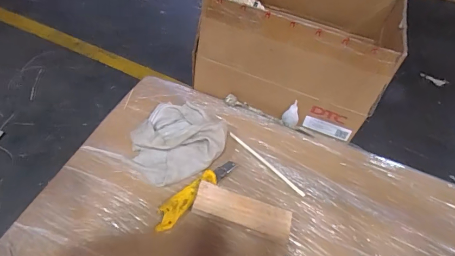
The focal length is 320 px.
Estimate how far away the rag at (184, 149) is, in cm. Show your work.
Edge pixels: (130, 138), (226, 138)
True size across the line of sight ≈ 19.2 cm
Size in pixels = 226 - 130 = 96 px
Distance from the camera = focal length · true size / size in pixels = 320 · 19.2 / 96 = 64.0 cm
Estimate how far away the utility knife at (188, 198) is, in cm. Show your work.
Edge pixels: (155, 231), (228, 161)
True size across the line of sight ≈ 18.4 cm
Size in pixels = √((228 - 155)² + (231 - 161)²) = 101 px
Distance from the camera = focal length · true size / size in pixels = 320 · 18.4 / 101 = 58.3 cm
